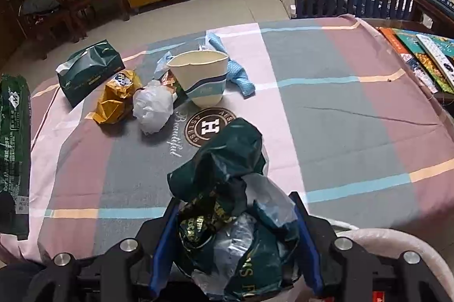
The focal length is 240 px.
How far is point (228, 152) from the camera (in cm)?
9.0
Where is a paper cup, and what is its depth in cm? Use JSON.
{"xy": [202, 75], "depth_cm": 35.5}
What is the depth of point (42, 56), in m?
2.018
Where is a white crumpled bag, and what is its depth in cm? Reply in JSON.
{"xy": [153, 107], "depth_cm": 33.7}
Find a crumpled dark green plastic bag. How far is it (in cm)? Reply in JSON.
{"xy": [229, 197], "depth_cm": 9.1}
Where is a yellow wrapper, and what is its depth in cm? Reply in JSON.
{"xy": [116, 99], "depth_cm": 37.9}
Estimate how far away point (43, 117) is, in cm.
46.7
